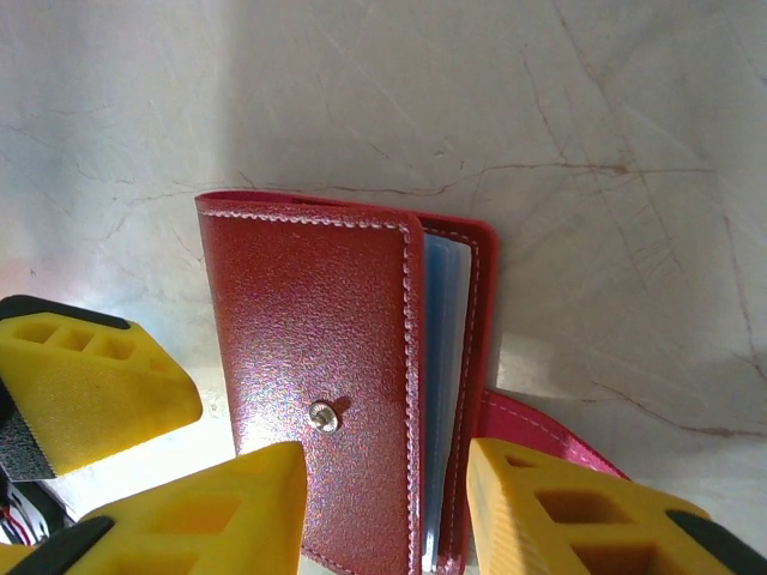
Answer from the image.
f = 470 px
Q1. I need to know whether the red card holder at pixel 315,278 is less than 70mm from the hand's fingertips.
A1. Yes.

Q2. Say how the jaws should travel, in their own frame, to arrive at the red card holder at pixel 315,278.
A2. Left: 16mm, then up: 28mm, then forward: 29mm.

